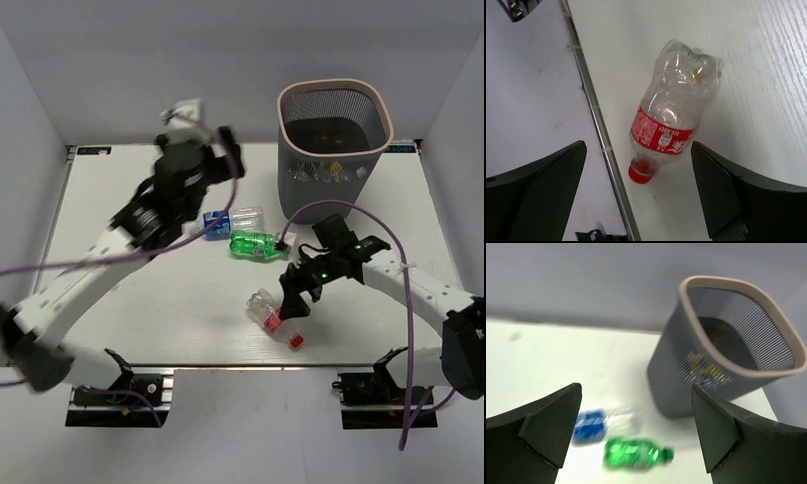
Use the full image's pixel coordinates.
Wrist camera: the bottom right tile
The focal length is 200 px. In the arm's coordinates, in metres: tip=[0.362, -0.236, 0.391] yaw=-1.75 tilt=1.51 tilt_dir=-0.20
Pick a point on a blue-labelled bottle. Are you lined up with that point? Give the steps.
Blue-labelled bottle: pixel (604, 421)
Where the gripper would land, going straight down: (588, 464)
Offset right in the image ≈ 0.016 m
Offset up in the image ≈ 0.079 m
Image right, in the arm's axes = (cos(yaw), sin(yaw)) = (cos(-1.75), sin(-1.75)) = (-0.178, -0.984)
Image up, in the arm's axes = (-sin(yaw), cos(yaw)) = (0.984, -0.178)
Move = offset right × image right + offset up × image up = 0.016 × (-0.178, -0.984) + 0.079 × (0.984, -0.178) = (0.075, -0.030) m
New position = tip + move = (0.362, -0.236) + (0.075, -0.030) = (0.437, -0.266) m
Length of the move = √(0.075² + (-0.030)²) = 0.081 m
Lined up (within 0.02 m)? 0.081 ≥ 0.02, so no
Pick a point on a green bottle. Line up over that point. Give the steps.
Green bottle: pixel (631, 454)
Where the gripper would land, going straight down: (588, 464)
Offset right in the image ≈ 0.084 m
Offset up in the image ≈ 0.016 m
Image right, in the arm's axes = (cos(yaw), sin(yaw)) = (cos(-1.75), sin(-1.75)) = (-0.178, -0.984)
Image up, in the arm's axes = (-sin(yaw), cos(yaw)) = (0.984, -0.178)
Move = offset right × image right + offset up × image up = 0.084 × (-0.178, -0.984) + 0.016 × (0.984, -0.178) = (0.001, -0.086) m
New position = tip + move = (0.362, -0.236) + (0.001, -0.086) = (0.363, -0.322) m
Length of the move = √(0.001² + (-0.086)²) = 0.086 m
Lined up already (within 0.02 m)? 0.086 ≥ 0.02, so no
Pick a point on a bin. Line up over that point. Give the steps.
Bin: pixel (686, 378)
Where the gripper would land, going straight down: (588, 464)
Offset right in the image ≈ 0.149 m
Offset up in the image ≈ 0.131 m
Image right, in the arm's axes = (cos(yaw), sin(yaw)) = (cos(-1.75), sin(-1.75)) = (-0.178, -0.984)
Image up, in the arm's axes = (-sin(yaw), cos(yaw)) = (0.984, -0.178)
Move = offset right × image right + offset up × image up = 0.149 × (-0.178, -0.984) + 0.131 × (0.984, -0.178) = (0.102, -0.170) m
New position = tip + move = (0.362, -0.236) + (0.102, -0.170) = (0.464, -0.406) m
Length of the move = √(0.102² + (-0.170)²) = 0.198 m
Lined up already (within 0.02 m)? 0.198 ≥ 0.02, so no
